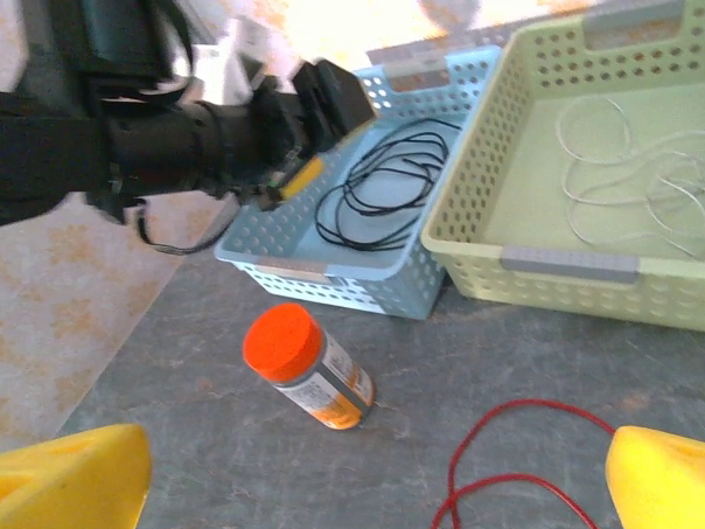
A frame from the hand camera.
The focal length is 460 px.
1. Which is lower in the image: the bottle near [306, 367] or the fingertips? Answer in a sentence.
The fingertips are lower in the image.
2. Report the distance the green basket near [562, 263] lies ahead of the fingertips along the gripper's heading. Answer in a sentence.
Looking down the gripper's axis, the fingertips are behind the green basket near [562, 263] by 18.3 cm.
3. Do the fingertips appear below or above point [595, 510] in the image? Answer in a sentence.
The fingertips appear above point [595, 510] in the image.
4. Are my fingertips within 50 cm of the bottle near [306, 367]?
Yes
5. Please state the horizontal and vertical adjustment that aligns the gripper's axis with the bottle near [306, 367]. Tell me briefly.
Move the gripper 4.7 cm left and 11.0 cm down.
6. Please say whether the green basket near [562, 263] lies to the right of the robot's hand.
Yes
